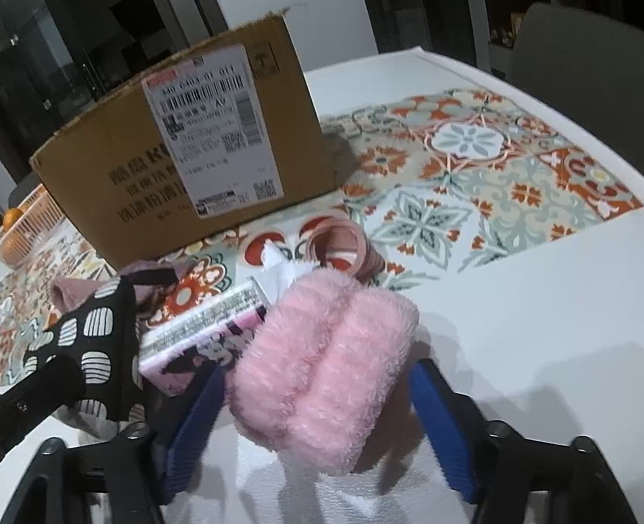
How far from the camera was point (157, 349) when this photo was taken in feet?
0.453

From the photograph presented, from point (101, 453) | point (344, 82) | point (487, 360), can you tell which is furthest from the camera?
point (344, 82)

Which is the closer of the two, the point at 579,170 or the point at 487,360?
the point at 487,360

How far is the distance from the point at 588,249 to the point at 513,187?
0.079m

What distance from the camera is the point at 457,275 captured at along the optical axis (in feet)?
0.600

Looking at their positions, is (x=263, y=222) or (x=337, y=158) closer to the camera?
(x=263, y=222)

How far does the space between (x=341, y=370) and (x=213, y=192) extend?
19.1 cm

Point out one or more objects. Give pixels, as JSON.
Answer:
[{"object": "pink hair ties", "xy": [344, 249]}]

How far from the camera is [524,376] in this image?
131 mm

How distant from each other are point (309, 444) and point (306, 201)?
206 millimetres

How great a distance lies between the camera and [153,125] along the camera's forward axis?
195 mm

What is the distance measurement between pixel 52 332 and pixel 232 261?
0.144 m

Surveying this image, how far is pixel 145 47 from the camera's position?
2.697 metres

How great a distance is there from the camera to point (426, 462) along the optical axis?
0.120m

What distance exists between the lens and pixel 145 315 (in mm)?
228

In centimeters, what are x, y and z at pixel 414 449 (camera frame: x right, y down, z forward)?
(4.2, 8.3, 12.5)

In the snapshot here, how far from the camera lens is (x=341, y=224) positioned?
0.214 m

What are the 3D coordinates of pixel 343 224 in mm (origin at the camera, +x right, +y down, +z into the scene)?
(14, -25, 213)
